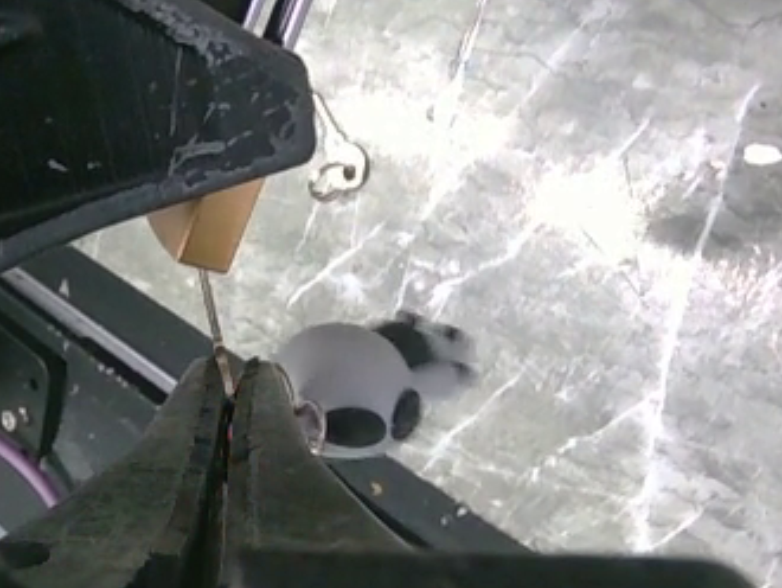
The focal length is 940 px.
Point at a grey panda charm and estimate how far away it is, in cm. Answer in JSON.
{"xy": [375, 375], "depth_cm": 16.9}
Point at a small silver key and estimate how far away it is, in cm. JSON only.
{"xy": [337, 174], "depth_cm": 30.7}
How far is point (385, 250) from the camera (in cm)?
30.1
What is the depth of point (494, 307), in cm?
27.8
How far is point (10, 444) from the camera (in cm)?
44.8
